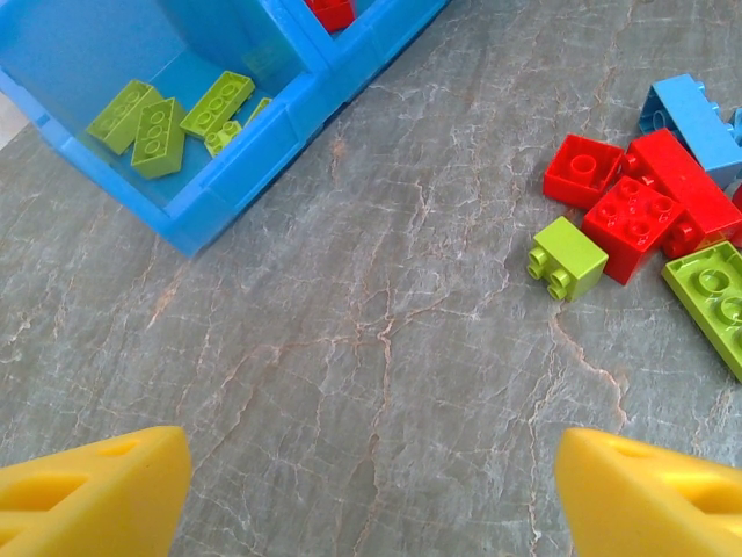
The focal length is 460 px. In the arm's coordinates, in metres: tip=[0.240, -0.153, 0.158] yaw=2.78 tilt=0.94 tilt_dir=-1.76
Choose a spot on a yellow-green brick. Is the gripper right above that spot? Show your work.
Yellow-green brick: pixel (565, 258)
Going straight down, the gripper lands at: (447, 485)
Offset right in the picture ≈ 0.069 m
Offset up in the picture ≈ 0.099 m
Picture right, in the arm's axes = (cos(yaw), sin(yaw)) = (cos(2.78), sin(2.78)) = (-0.935, 0.354)
Picture up, in the arm's axes = (-sin(yaw), cos(yaw)) = (-0.354, -0.935)
Move = offset right × picture right + offset up × picture up = 0.069 × (-0.935, 0.354) + 0.099 × (-0.354, -0.935) = (-0.100, -0.068) m
Target = tip + move = (0.240, -0.153) + (-0.100, -0.068) = (0.140, -0.221) m
Distance to move = √((-0.100)² + (-0.068)²) = 0.121 m
Lined up (within 0.02 m)? 0.121 ≥ 0.02, so no
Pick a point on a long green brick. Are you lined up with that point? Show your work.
Long green brick: pixel (233, 89)
Going straight down, the gripper lands at: (447, 485)
Offset right in the picture ≈ -0.147 m
Offset up in the picture ≈ 0.294 m
Picture right, in the arm's axes = (cos(yaw), sin(yaw)) = (cos(2.78), sin(2.78)) = (-0.935, 0.354)
Picture up, in the arm's axes = (-sin(yaw), cos(yaw)) = (-0.354, -0.935)
Move = offset right × picture right + offset up × picture up = -0.147 × (-0.935, 0.354) + 0.294 × (-0.354, -0.935) = (0.033, -0.327) m
Target = tip + move = (0.240, -0.153) + (0.033, -0.327) = (0.273, -0.480) m
Distance to move = √(0.033² + (-0.327)²) = 0.329 m
Lined up (within 0.02 m)? 0.329 ≥ 0.02, so no
